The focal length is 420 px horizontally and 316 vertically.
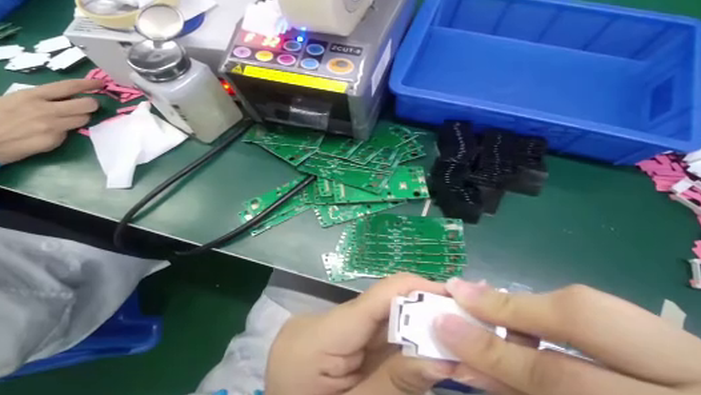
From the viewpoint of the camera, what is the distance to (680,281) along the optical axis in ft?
1.164

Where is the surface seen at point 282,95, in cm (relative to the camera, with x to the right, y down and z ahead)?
(-5.3, -10.5, 30.6)

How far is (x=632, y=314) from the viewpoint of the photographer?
0.460 feet

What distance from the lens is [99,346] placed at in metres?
0.941

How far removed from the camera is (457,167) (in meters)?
0.353

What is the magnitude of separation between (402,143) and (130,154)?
9.95 inches

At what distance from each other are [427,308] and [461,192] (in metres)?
0.206

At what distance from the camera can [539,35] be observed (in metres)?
0.406

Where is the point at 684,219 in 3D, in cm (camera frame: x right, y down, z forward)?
(28.1, 2.1, 37.2)

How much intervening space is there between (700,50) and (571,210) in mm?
210

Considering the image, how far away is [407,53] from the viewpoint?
35.0cm

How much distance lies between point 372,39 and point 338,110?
0.071 meters

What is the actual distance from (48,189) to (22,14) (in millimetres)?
336

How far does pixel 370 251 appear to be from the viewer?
343mm

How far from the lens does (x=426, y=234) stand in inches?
13.70

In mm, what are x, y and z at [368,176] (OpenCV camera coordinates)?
(15, -26, 358)

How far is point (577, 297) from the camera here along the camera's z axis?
0.472ft
